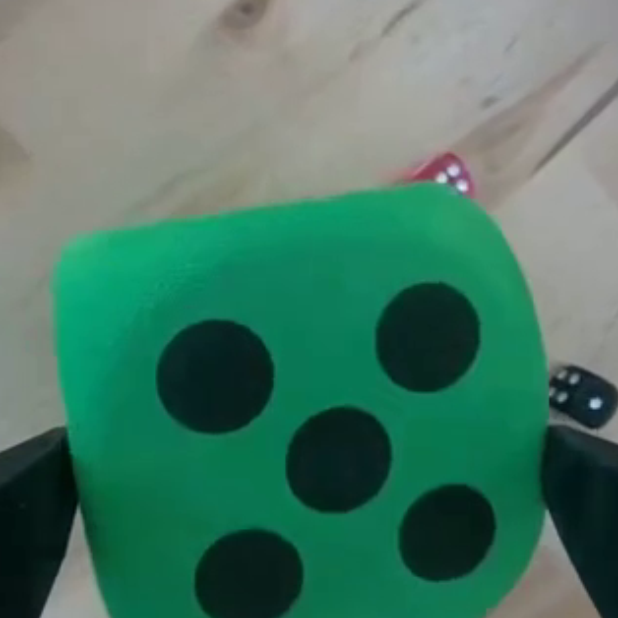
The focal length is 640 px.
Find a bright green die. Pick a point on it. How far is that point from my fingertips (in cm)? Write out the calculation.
Where the fingertips would meet: pixel (314, 450), depth ~ 11.0 cm
Bright green die: pixel (298, 441), depth ~ 9.6 cm
Forward = object depth - fingertip depth = 9.6 - 11.0 = -1.4 cm
Right of the fingertips ~ -0.4 cm
Down from the fingertips ~ -0.4 cm
Total distance = sqrt(forward**2 + right**2 + down**2) = sqrt((-1.4)**2 + (-0.4)**2 + (-0.4)**2) = 1.5 cm
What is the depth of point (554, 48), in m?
0.170
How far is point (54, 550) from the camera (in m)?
0.095
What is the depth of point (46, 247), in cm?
16.8
